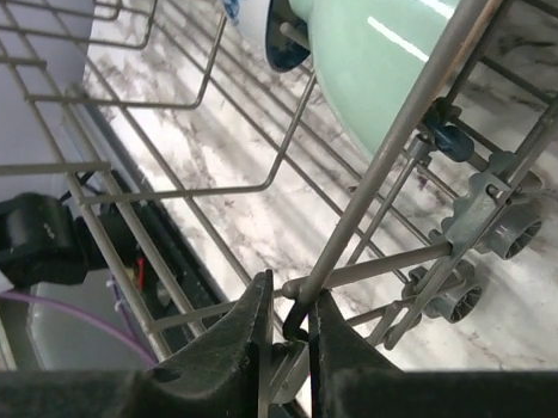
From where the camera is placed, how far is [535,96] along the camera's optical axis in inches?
8.40

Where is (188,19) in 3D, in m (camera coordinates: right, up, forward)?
(-0.081, 0.170, 0.436)

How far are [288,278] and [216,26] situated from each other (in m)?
0.23

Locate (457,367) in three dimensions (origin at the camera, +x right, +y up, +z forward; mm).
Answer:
(104, -93, 263)

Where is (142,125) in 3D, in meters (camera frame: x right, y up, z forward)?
(-0.153, 0.093, 0.548)

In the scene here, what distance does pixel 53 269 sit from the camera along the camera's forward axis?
47.7cm

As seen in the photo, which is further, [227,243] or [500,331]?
[227,243]

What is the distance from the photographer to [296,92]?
350 mm

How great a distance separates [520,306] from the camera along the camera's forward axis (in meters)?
0.23

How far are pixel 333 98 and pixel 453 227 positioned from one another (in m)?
0.07

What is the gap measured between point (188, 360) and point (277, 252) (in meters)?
0.29

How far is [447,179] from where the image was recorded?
10.25 inches

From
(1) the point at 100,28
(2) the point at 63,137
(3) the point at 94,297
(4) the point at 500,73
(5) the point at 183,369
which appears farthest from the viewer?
(2) the point at 63,137

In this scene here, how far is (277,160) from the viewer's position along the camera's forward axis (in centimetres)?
35.9

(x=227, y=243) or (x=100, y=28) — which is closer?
(x=227, y=243)

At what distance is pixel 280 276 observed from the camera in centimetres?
37.9

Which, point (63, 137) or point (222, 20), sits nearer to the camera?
point (222, 20)

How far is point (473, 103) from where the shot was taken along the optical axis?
24.6cm

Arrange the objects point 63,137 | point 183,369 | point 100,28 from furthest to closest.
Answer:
point 63,137, point 100,28, point 183,369

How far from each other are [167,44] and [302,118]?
217 millimetres

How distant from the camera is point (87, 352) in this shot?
0.74m

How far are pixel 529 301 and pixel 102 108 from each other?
0.56 meters

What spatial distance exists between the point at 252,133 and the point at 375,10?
270 mm
